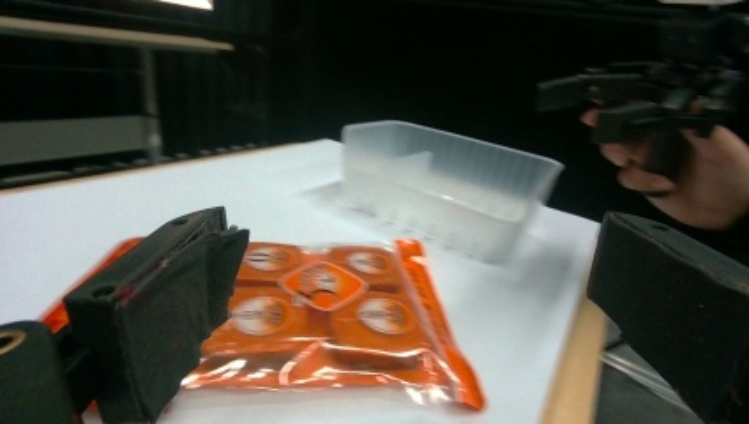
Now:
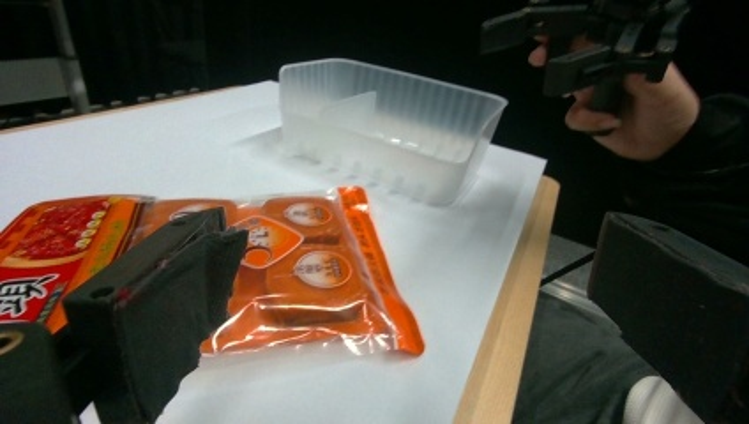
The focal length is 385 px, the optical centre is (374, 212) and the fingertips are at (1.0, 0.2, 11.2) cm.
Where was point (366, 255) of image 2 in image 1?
[425, 305]
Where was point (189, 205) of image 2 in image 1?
[260, 248]
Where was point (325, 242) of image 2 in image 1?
[386, 290]
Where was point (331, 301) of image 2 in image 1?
[392, 347]
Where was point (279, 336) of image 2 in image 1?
[344, 378]
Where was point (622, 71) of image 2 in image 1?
[671, 126]
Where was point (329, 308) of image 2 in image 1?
[391, 353]
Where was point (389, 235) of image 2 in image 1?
[446, 288]
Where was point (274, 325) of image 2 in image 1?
[339, 367]
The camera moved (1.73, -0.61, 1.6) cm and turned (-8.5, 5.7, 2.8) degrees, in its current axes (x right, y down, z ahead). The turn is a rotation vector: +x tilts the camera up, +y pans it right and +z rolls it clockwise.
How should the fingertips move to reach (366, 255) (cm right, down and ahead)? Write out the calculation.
Same point in image 1: (425, 305)
Lens distortion: small
With the camera's turn undone = (425, 305) rotated by (8.5, -5.7, -2.8) degrees = (389, 244)
Disparity in x = 389 - 366 = 23 px
Pixels from centre = 389 - 374 = 15 px
Depth = (focal length * move right - pixels from centre * move ahead) / disparity = (385 * 1.73 - 15 * 1.6) / 23 = (666.05 - 24) / 23 = 642.05 / 23 = 27.9 cm
Right of the camera = (x - centre x) * depth / focal length = (366 - 374) * 27.9 / 385 = -0.6 cm
Down from the camera = (y - centre y) * depth / focal length = (255 - 212) * 27.9 / 385 = 3.1 cm
Offset = (right, down, depth) - fingertips = (-0.6, 3.1, 27.9) - (1.0, 0.2, 11.2) = (-1.6, 2.9, 16.7) cm
Between the fingers? no
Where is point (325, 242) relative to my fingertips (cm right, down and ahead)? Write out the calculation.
Same point in image 1: (386, 290)
Lens distortion: small
With the camera's turn undone = (386, 290) rotated by (8.5, -5.7, -2.8) degrees = (350, 232)
Disparity in x = 350 - 325 = 25 px
Pixels from centre = 350 - 374 = -24 px
Depth = (focal length * move right - pixels from centre * move ahead) / disparity = (385 * 1.73 - (-24) * 1.6) / 25 = (666.05 - (-38.4)) / 25 = 704.45 / 25 = 28.2 cm
Right of the camera = (x - centre x) * depth / focal length = (325 - 374) * 28.2 / 385 = -3.6 cm
Down from the camera = (y - centre y) * depth / focal length = (242 - 212) * 28.2 / 385 = 2.2 cm
Offset = (right, down, depth) - fingertips = (-3.6, 2.2, 28.2) - (1.0, 0.2, 11.2) = (-4.6, 2.0, 17.0) cm
Between the fingers? no
